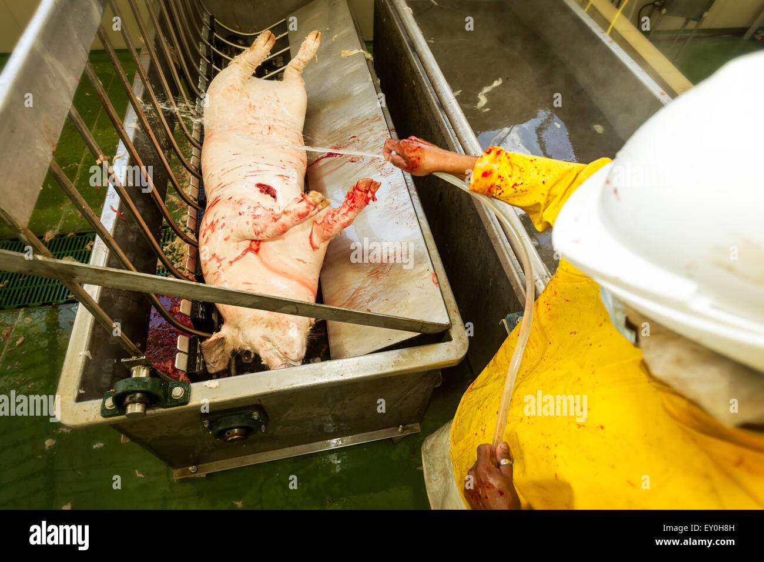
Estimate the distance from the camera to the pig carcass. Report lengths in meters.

1.83 m

